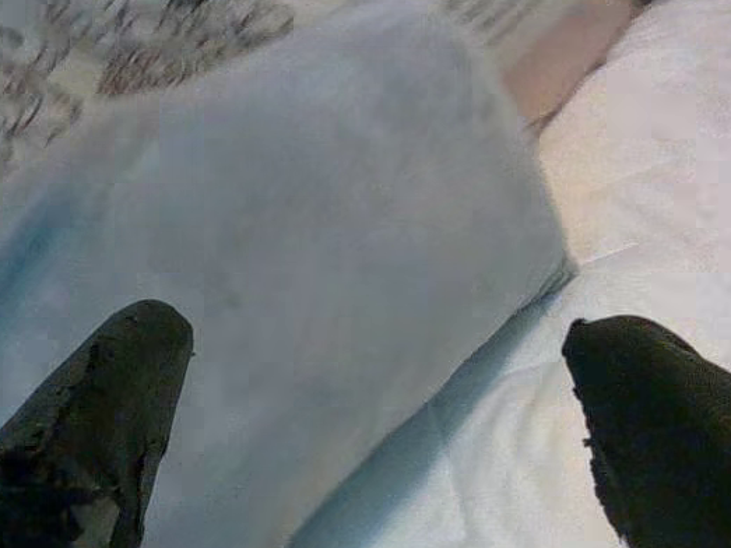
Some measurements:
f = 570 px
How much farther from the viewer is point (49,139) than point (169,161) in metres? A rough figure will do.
0.08
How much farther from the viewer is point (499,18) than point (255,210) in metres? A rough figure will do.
0.40
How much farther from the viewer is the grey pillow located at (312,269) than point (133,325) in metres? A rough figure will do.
0.16
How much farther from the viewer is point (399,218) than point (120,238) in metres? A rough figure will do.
0.07
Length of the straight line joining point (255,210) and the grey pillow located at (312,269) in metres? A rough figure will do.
0.04
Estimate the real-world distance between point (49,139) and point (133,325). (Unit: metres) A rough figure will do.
0.27
